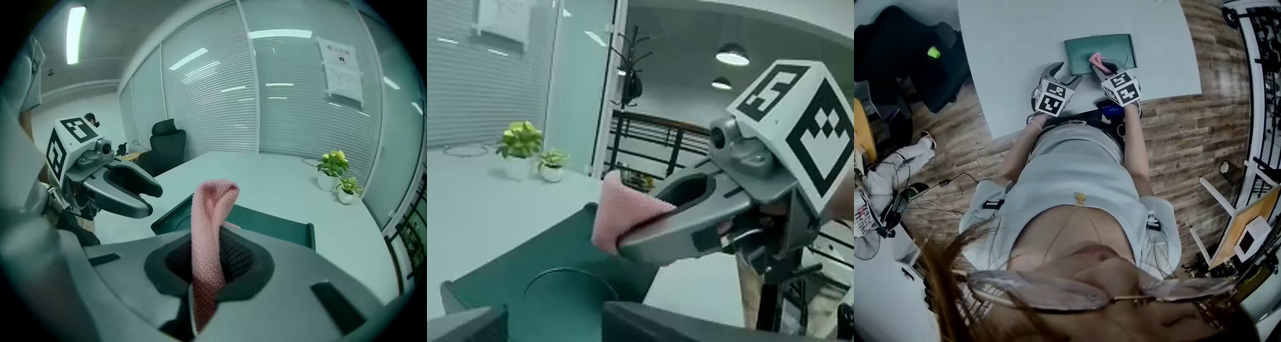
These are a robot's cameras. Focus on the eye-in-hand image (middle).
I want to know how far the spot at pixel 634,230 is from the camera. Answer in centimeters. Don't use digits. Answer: eighteen centimetres
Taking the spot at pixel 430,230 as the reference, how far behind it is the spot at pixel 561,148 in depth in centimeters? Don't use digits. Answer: one hundred forty-seven centimetres
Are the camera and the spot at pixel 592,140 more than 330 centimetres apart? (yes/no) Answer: no
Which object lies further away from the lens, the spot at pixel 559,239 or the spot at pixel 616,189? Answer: the spot at pixel 559,239
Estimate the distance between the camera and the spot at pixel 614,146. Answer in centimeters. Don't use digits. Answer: two hundred forty-one centimetres
